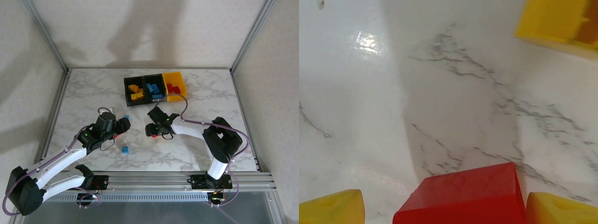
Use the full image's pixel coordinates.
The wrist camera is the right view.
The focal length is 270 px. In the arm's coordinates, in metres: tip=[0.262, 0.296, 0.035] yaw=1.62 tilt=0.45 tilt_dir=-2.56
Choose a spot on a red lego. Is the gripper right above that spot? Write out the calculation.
Red lego: pixel (464, 209)
Going straight down, the gripper lands at: (445, 205)
Gap right in the picture ≈ 0.008 m
Gap up in the picture ≈ 0.003 m
Picture right, in the arm's axes = (cos(yaw), sin(yaw)) = (cos(1.62), sin(1.62)) = (-0.049, 0.999)
Picture up, in the arm's axes = (-sin(yaw), cos(yaw)) = (-0.999, -0.049)
Move = gap right · picture right + gap up · picture up = 0.008 · (-0.049, 0.999) + 0.003 · (-0.999, -0.049) = (-0.003, 0.008) m
Target = tip + move = (0.262, 0.296) + (-0.003, 0.008) = (0.259, 0.304) m
Length of the move = √((-0.003)² + 0.008²) = 0.009 m
Lined up (within 0.02 m)? 0.009 < 0.02, so yes
